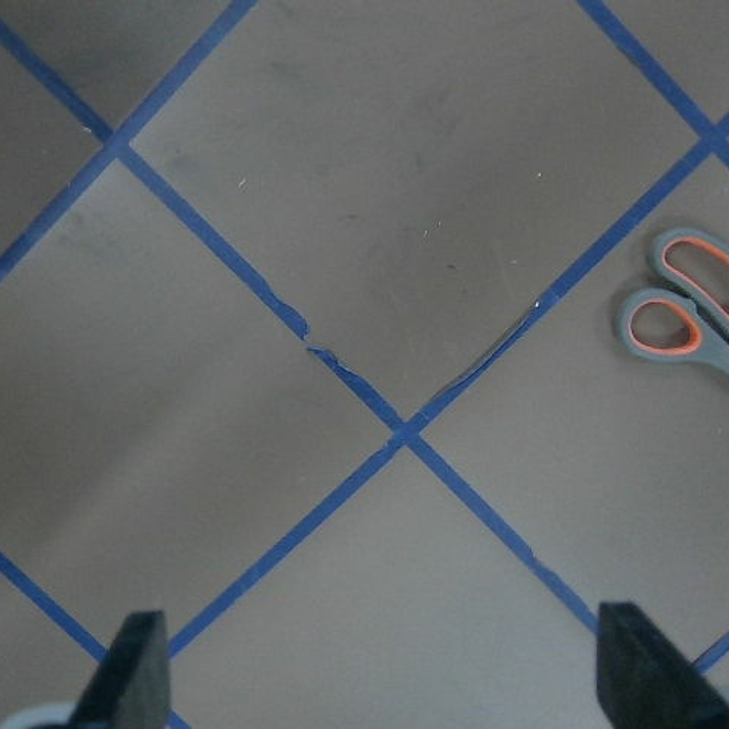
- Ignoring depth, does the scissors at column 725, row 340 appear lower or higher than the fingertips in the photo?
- higher
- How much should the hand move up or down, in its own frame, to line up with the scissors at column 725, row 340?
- up 48 millimeters
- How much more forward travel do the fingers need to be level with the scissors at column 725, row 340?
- around 245 millimeters
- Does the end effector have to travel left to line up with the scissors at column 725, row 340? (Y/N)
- N
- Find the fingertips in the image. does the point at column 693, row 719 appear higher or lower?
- lower
